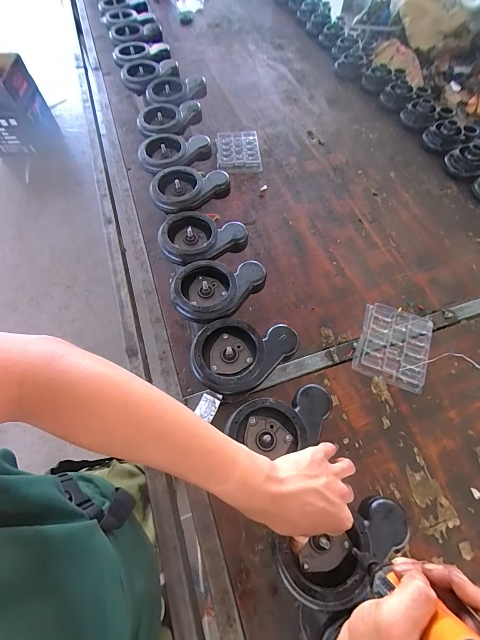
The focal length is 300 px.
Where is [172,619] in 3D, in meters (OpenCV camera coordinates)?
(-0.104, 0.461, 0.459)

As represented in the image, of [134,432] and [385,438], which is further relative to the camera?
[385,438]

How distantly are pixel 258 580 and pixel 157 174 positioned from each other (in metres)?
0.79

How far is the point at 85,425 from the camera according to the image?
0.24 m

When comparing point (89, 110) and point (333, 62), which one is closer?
point (89, 110)

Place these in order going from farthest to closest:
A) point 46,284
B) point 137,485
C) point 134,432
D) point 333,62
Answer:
point 46,284, point 333,62, point 137,485, point 134,432

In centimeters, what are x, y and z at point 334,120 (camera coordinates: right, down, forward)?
(36.0, -75.5, 113.1)

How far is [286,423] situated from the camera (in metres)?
0.44

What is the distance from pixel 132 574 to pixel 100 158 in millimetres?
1005

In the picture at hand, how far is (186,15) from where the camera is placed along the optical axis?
5.298ft

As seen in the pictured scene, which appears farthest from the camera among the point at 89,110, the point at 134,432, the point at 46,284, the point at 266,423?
the point at 46,284

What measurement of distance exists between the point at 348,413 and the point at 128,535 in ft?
1.43

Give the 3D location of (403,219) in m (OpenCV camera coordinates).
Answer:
(0.478, -0.293, 0.871)

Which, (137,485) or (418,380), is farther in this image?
(418,380)

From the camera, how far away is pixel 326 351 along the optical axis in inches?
26.04

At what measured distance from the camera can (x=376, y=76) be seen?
3.933ft

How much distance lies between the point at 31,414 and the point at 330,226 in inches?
31.90

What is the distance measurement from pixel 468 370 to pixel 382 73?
120.9cm

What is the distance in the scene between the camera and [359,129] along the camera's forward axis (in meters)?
1.08

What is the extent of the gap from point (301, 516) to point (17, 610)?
238 millimetres

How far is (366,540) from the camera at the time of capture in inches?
14.14

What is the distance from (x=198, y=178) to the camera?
64.5 centimetres

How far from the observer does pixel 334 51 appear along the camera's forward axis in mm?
1361
